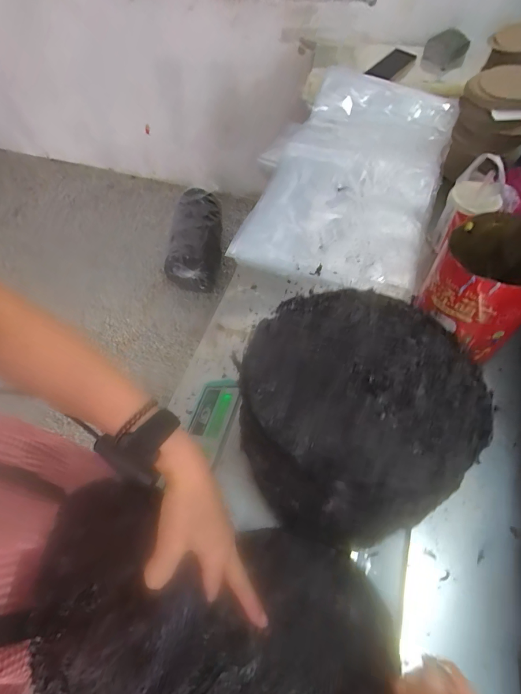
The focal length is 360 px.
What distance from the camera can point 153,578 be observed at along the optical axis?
0.279m

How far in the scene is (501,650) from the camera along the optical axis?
426mm

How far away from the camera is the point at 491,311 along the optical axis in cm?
49.8

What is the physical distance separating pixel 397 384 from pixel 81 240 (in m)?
1.784

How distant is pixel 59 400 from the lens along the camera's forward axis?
0.306 meters

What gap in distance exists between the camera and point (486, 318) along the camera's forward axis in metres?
0.511

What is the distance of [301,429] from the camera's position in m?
0.294

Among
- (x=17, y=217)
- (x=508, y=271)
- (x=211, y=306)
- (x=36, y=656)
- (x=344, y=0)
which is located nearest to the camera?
(x=36, y=656)

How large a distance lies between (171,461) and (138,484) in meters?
0.070

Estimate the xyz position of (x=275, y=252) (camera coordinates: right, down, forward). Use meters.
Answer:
(0.031, -0.201, 0.760)

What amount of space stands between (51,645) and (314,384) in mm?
352

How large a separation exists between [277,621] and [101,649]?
155mm

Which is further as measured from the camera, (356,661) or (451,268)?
(451,268)

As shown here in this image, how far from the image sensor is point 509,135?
29.05 inches

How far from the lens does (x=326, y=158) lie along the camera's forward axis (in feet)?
2.882

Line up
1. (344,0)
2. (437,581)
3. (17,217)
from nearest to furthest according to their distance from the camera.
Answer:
(437,581)
(344,0)
(17,217)

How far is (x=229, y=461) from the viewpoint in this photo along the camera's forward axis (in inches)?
17.69

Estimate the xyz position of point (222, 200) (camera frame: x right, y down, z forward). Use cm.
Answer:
(-17.4, -67.4, 165.5)

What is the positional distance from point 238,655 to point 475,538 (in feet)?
1.153

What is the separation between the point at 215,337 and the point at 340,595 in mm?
448

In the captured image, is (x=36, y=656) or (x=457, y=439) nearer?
(x=457, y=439)

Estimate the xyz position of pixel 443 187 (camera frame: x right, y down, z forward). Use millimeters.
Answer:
(417, -363, 821)

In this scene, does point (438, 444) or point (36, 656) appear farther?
point (36, 656)
